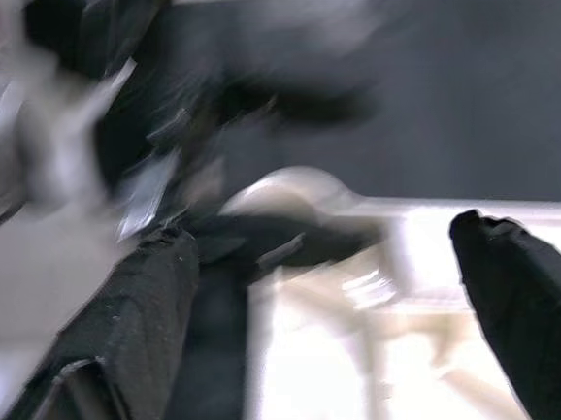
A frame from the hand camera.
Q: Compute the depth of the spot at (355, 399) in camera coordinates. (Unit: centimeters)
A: It's about 18.2 cm away.
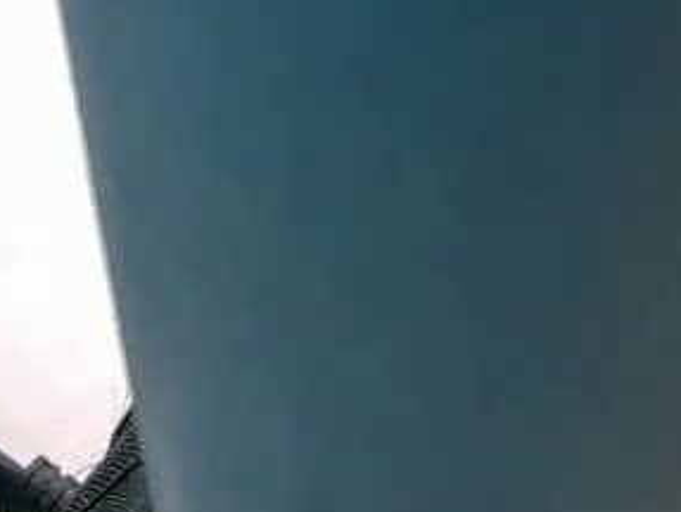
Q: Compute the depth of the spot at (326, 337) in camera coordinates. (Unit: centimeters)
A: It's about 4.6 cm away.
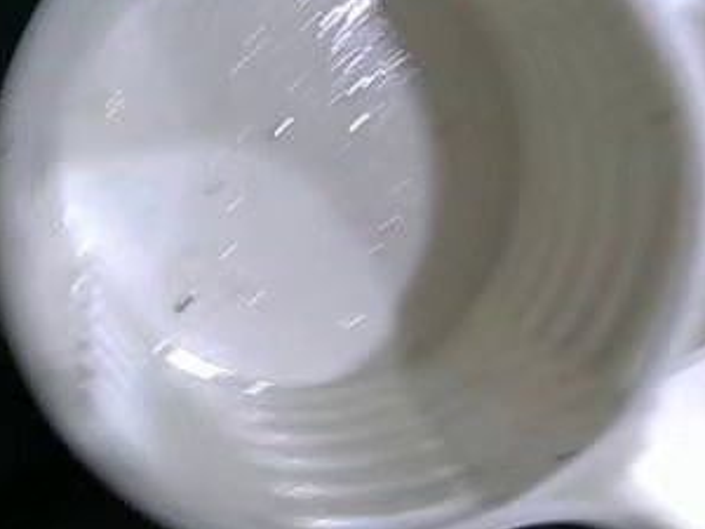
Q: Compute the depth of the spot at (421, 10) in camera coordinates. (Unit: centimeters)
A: It's about 10.0 cm away.
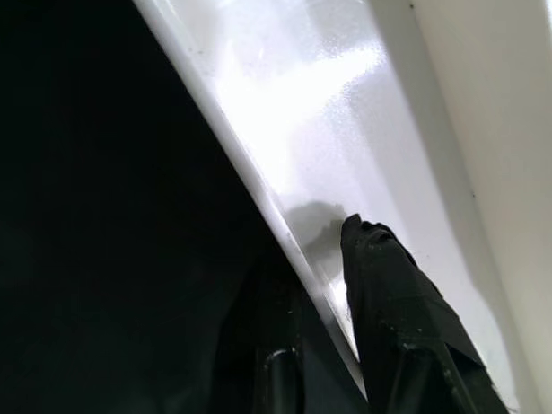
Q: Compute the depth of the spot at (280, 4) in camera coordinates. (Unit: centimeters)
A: It's about 10.0 cm away.
